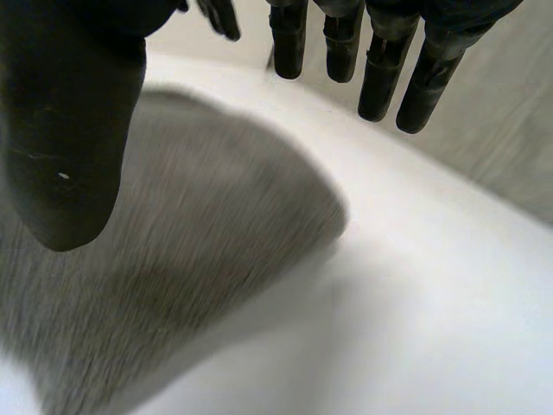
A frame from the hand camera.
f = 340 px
does the point at [456, 179] sit further than 42 inches away from the lens No.
What's the difference between how far the point at [199, 60] is and how far the point at [507, 242] is from the camera (inches)? 11.9 inches.
distance the point at [510, 82] and the point at [316, 79]
Answer in inches. 15.4 inches.
is the point at [257, 57] further away than 81 inches from cam No.
For this image, determine the depth of the point at [510, 82]. Answer in inches. 20.2 inches.
what depth is the point at [316, 79] at
Answer in inches. 30.8 inches.
How far into the scene is the point at [267, 17], counting from the camera (inches)? 31.3 inches.
